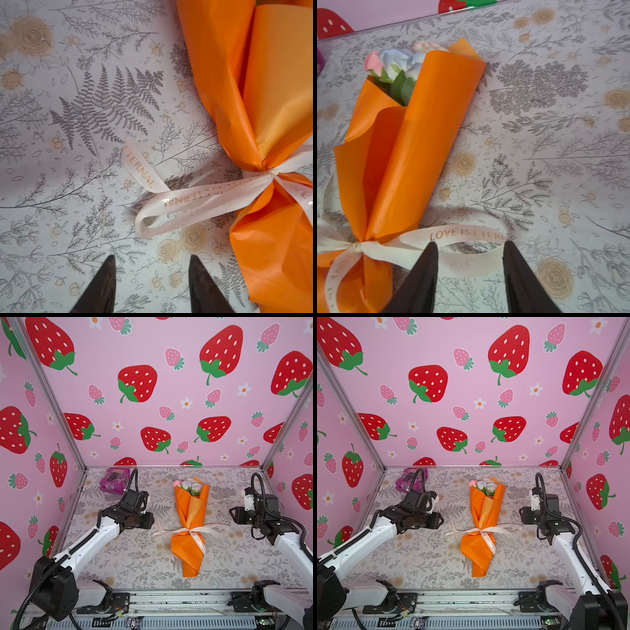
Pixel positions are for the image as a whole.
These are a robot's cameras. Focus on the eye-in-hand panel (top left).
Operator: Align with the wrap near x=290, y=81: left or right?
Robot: Right
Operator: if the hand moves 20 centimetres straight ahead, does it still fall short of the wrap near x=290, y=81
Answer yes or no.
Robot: No
